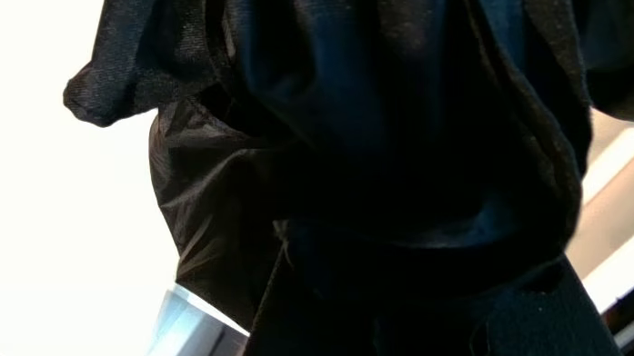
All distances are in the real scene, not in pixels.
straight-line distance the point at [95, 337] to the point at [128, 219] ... 15.0 centimeters.
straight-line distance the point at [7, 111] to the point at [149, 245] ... 10.9 centimeters.
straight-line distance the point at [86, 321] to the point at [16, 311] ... 7.2 centimeters.
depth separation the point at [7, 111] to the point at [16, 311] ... 14.4 centimeters.
